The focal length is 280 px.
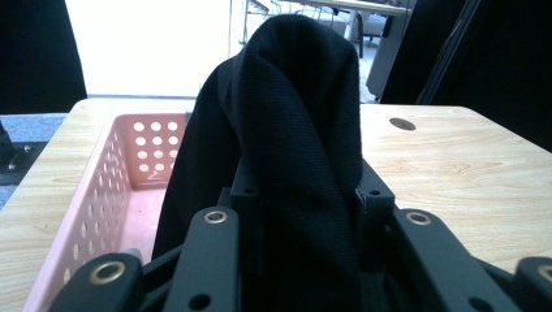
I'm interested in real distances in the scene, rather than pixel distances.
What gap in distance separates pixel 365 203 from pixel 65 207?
0.956 ft

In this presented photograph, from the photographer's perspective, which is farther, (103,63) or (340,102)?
(103,63)

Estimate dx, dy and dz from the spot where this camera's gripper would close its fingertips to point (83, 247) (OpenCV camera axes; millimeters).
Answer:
(-122, 46, 51)

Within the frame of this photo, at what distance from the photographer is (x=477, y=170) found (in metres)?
0.43

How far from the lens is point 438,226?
6.7 cm

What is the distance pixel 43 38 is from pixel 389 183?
125.0cm

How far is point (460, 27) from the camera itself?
4.610ft

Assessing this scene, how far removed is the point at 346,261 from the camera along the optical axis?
0.07 m

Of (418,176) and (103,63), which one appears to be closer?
(418,176)

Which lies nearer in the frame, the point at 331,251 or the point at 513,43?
the point at 331,251

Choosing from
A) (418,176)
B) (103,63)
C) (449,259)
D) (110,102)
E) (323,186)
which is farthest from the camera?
(103,63)

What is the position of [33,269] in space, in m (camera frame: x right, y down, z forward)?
(-0.183, 0.086, 0.212)

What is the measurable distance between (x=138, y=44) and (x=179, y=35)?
0.24 meters

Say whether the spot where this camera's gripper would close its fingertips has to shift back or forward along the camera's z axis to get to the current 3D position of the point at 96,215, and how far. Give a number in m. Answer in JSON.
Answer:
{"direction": "forward", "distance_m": 0.076}

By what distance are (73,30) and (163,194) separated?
1.07 metres

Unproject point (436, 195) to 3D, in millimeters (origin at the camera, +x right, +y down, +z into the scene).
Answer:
(207, 51, 361)

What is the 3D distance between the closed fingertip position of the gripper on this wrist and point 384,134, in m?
0.41

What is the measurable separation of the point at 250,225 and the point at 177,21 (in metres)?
1.84

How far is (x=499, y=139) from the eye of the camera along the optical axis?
0.53m

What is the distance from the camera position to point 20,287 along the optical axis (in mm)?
200

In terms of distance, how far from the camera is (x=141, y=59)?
5.554 feet

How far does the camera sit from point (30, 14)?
954 mm

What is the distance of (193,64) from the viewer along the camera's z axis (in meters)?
1.80

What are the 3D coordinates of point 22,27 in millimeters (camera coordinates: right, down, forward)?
(-869, -442, 966)

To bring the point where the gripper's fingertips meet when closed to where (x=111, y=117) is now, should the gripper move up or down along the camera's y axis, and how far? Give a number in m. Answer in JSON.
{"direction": "up", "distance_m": 0.042}

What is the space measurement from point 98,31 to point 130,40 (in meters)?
0.16

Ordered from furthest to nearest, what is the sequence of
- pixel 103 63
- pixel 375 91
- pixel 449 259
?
pixel 375 91
pixel 103 63
pixel 449 259
